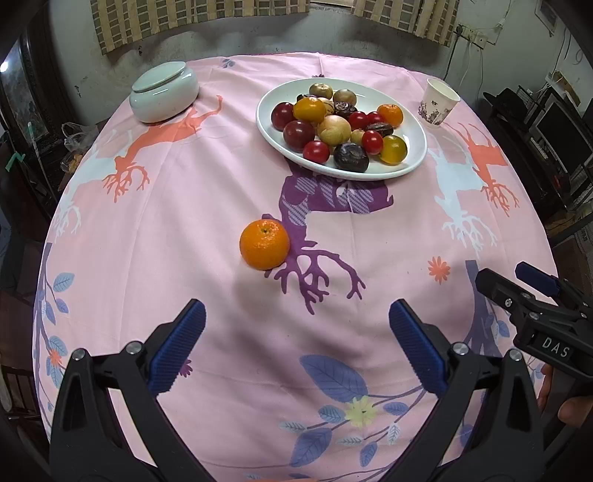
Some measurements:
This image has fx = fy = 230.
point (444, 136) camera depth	336 millimeters.
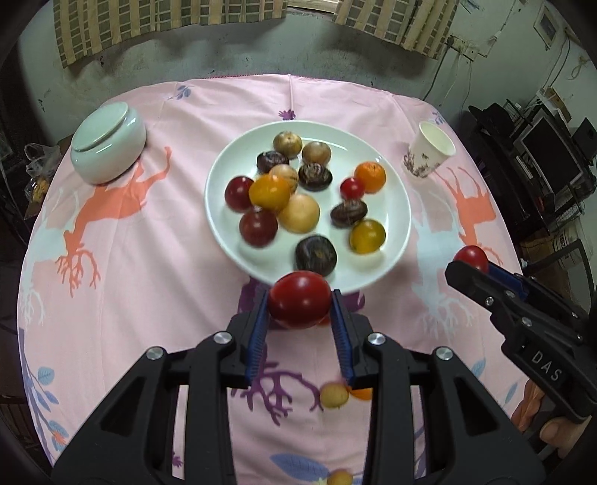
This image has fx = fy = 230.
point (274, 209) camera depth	235 millimeters.
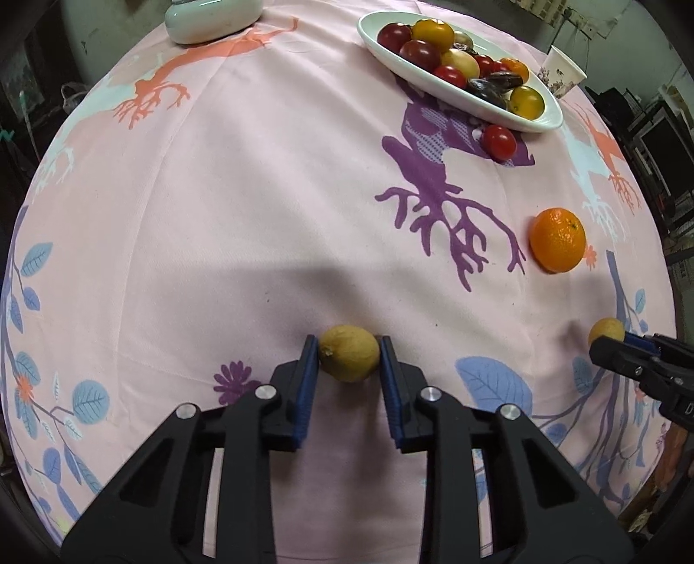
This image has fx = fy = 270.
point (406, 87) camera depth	196 millimeters.
